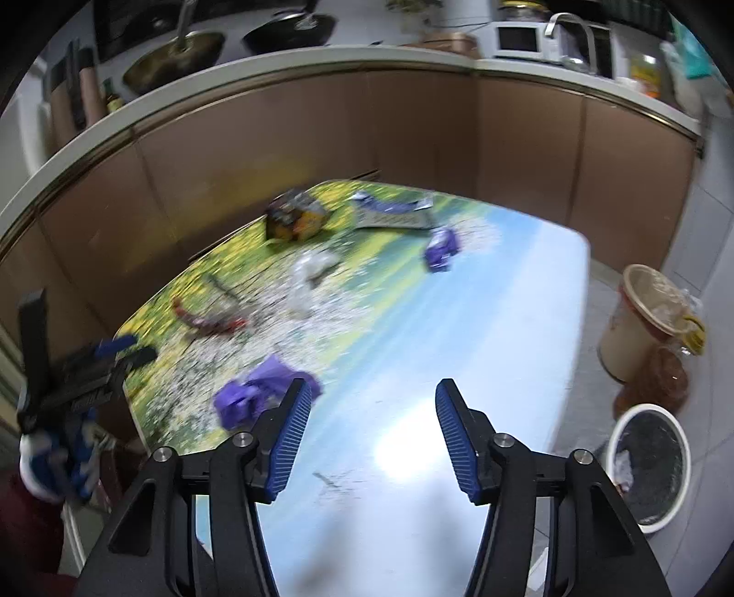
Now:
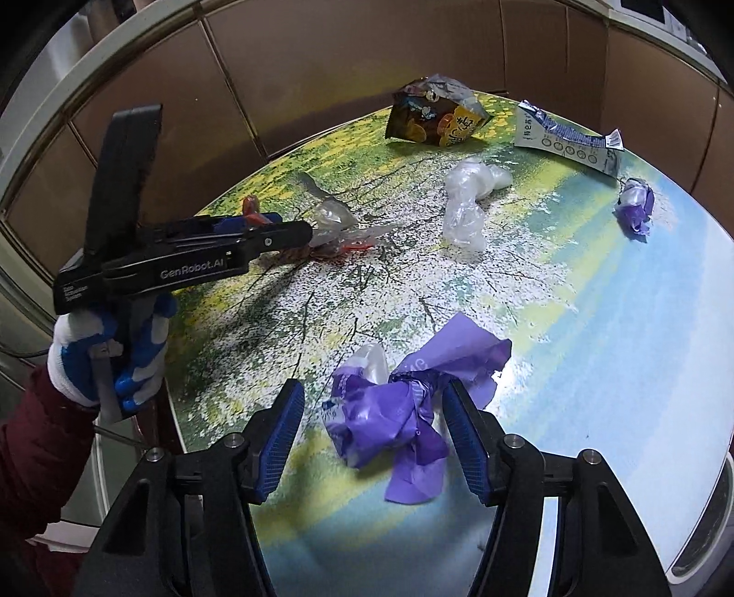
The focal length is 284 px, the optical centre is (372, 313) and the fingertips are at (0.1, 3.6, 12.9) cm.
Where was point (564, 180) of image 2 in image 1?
[386, 245]
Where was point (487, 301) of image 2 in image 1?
[312, 337]
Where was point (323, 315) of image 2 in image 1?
[223, 362]
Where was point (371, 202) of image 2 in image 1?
[251, 291]
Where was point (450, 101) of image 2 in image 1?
[298, 210]
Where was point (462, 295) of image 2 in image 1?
[298, 337]
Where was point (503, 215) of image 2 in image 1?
[331, 284]
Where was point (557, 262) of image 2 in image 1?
[362, 305]
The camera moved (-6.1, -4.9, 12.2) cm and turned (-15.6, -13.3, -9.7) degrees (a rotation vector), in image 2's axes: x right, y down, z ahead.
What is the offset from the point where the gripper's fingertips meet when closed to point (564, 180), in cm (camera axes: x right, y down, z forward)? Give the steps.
Match in image 1: (386, 245)
Lens distortion: too large to triangulate
Depth by eye ~ 20.7 cm
Right of the camera ~ 18.6 cm
Down from the camera ~ -12.9 cm
Offset = (right, down, depth) - fingertips = (18.6, -12.9, 20.7) - (0.1, 3.6, 12.9) = (18.5, -16.5, 7.8) cm
If I closed now, would that point be between the fingertips? no
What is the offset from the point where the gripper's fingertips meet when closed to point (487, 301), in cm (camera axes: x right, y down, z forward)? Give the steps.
Match in image 1: (312, 337)
Lens distortion: too large to triangulate
Depth by eye ~ 16.1 cm
Right of the camera ~ 6.9 cm
Down from the camera ~ -0.7 cm
Offset = (right, down, depth) - fingertips = (6.9, -0.7, 16.1) - (0.1, 3.6, 12.9) = (6.8, -4.3, 3.2) cm
If I closed now, would that point be between the fingertips? no
